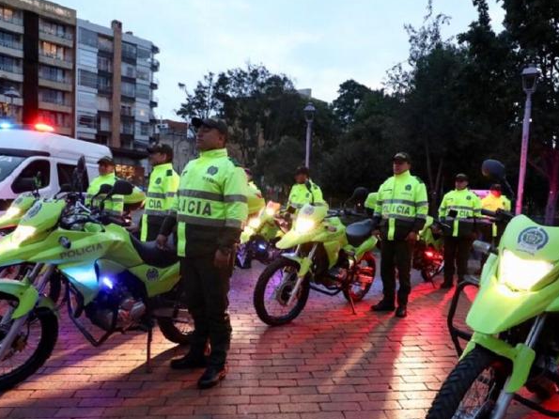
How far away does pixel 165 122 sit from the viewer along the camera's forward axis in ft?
236

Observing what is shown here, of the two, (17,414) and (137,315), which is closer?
(17,414)

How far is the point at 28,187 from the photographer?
26.9 feet

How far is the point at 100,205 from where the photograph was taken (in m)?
4.28

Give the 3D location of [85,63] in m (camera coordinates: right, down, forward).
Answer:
(-19.43, -14.66, 54.35)

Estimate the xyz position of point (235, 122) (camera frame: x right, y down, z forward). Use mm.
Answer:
(-3032, -6022, 36874)

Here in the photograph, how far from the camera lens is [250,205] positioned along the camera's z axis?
5.05m

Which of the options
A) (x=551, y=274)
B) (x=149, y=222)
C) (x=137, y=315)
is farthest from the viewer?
(x=149, y=222)

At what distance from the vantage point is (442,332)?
5.32 meters

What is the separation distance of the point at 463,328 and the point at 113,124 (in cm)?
5576

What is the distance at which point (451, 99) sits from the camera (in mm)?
24499

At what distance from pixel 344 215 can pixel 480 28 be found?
1966cm

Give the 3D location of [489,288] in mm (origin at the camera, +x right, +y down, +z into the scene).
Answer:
(1003, 381, 2436)

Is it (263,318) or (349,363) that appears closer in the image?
(349,363)

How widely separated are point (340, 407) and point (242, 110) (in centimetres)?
3400

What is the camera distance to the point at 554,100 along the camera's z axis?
21.2 meters

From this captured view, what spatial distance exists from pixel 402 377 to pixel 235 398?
1.35 meters

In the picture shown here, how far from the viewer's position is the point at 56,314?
12.3 ft

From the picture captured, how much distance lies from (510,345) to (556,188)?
23782 mm

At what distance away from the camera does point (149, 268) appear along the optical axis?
4.11 meters

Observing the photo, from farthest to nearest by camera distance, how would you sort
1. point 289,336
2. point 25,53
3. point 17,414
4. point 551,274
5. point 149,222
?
point 25,53, point 149,222, point 289,336, point 17,414, point 551,274

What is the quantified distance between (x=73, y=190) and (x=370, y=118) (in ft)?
94.4
